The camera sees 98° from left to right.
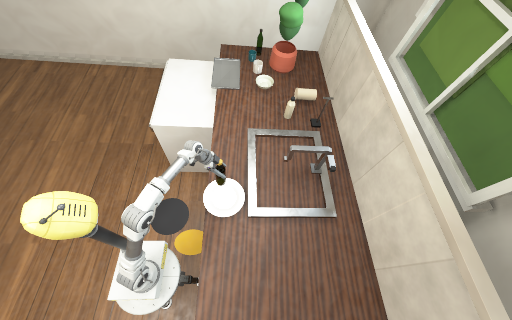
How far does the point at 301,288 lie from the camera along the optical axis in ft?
4.237

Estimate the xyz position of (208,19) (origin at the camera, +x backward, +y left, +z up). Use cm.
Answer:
(-286.9, 61.2, 181.1)

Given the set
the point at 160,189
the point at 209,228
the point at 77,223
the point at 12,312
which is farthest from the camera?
the point at 12,312

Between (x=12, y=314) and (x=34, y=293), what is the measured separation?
0.177 metres

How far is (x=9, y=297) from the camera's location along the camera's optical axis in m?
1.870

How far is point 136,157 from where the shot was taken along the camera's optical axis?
2.629m

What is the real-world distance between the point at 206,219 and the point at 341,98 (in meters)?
1.422

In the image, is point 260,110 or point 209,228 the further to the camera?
point 260,110

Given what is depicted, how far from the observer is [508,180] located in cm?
134.1

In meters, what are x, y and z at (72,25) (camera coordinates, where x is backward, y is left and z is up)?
(-2.896, 2.388, 1.750)

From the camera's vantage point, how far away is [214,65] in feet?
7.170

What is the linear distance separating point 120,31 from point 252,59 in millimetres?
2071

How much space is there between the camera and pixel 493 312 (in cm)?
74.3

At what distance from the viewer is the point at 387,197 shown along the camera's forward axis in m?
1.257

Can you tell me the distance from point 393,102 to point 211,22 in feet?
8.557

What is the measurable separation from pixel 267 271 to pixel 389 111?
3.815ft

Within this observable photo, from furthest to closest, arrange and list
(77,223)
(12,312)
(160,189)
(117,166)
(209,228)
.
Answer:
(117,166) > (12,312) > (209,228) > (160,189) > (77,223)

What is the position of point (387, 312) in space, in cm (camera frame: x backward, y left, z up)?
(-123.2, -72.8, -84.4)

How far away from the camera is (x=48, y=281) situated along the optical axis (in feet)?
6.398

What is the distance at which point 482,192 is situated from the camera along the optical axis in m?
1.480

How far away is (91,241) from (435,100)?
3336 mm

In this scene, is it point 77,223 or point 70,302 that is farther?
point 70,302

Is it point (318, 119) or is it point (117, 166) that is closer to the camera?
point (318, 119)
